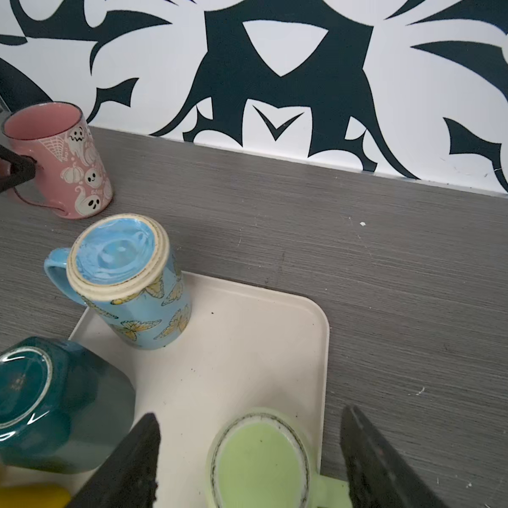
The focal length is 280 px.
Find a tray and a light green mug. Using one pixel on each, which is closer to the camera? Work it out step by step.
Tray: pixel (247, 357), depth ≈ 30.3 cm
Light green mug: pixel (260, 470), depth ≈ 16.6 cm
Comparison: 16.6 < 30.3
Answer: light green mug
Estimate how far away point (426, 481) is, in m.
0.24
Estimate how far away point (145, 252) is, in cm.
23.8
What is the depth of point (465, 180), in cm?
47.8
